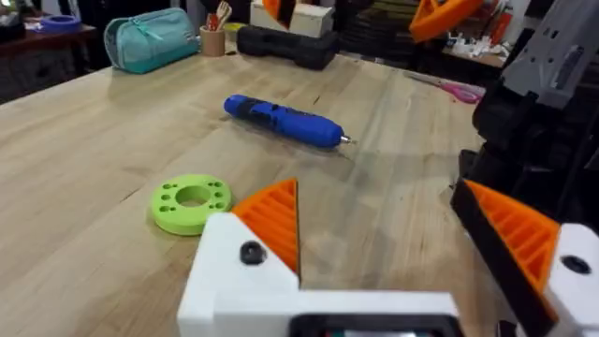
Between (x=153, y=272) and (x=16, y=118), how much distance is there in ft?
1.269

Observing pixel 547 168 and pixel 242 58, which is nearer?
pixel 547 168

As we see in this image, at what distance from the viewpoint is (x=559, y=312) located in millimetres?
147

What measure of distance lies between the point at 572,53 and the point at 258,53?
672 millimetres

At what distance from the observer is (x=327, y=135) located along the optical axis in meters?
0.515

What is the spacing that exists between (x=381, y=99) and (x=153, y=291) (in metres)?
0.584

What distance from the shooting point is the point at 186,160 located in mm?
475

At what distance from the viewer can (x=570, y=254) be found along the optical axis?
140 mm

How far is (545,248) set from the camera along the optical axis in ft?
0.532

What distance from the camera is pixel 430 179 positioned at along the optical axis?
0.504 metres

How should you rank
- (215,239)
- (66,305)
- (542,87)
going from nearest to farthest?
(215,239) → (66,305) → (542,87)

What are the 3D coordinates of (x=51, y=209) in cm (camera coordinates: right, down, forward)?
(-27.0, 4.1, 37.5)

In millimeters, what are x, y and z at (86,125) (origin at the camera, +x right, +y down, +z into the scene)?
(-320, -70, 519)

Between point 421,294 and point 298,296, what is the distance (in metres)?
0.037

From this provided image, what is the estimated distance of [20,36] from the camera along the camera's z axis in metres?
1.219

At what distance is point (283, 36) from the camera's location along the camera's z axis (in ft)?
2.777

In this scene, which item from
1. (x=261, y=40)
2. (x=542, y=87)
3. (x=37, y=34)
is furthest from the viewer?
(x=37, y=34)

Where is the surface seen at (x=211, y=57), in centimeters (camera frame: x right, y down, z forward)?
(-20.8, -28.0, 83.6)

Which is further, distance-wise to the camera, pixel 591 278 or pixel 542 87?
pixel 542 87

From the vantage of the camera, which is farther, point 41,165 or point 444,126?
point 444,126

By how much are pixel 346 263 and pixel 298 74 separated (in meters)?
0.553

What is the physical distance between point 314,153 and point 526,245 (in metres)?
0.382

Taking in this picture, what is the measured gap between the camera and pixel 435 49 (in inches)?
73.83
